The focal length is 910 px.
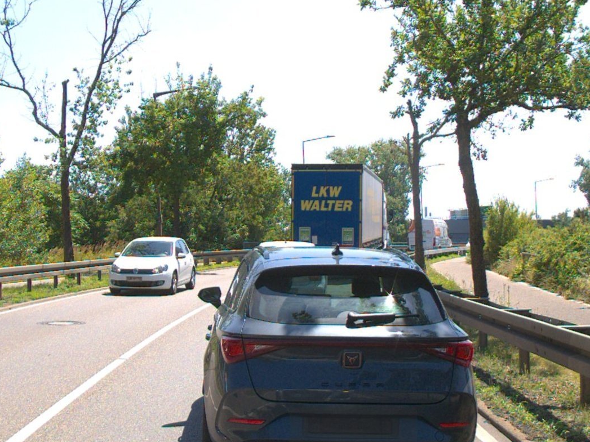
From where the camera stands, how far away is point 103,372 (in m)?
10.2

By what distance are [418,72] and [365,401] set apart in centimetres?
1329

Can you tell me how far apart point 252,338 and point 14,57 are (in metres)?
22.5

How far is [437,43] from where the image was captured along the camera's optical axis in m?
15.3

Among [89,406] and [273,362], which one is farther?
[89,406]

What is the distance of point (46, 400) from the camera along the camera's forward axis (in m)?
8.39

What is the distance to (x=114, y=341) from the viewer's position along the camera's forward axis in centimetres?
1323

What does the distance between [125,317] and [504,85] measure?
7.82 m

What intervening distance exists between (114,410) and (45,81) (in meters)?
20.8

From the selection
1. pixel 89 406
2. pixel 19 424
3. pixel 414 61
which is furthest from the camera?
pixel 414 61

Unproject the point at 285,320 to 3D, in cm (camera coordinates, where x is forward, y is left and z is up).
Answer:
(521, 6, -55)

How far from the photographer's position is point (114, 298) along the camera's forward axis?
22023 mm

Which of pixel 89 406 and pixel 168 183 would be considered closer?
pixel 89 406

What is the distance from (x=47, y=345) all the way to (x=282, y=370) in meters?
8.22

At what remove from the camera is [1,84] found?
85.0 feet

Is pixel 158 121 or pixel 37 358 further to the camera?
pixel 158 121

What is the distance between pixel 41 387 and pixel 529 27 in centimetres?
895

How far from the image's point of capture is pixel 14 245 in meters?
34.4

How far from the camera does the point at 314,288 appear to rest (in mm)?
5492

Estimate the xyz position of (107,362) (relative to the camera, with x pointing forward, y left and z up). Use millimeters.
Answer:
(11041, 2300, -1665)

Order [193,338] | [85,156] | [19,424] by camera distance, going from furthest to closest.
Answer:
1. [85,156]
2. [193,338]
3. [19,424]

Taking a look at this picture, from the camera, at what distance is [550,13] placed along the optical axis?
45.0ft

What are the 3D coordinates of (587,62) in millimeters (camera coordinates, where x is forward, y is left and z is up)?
(14378, -4487, 2330)
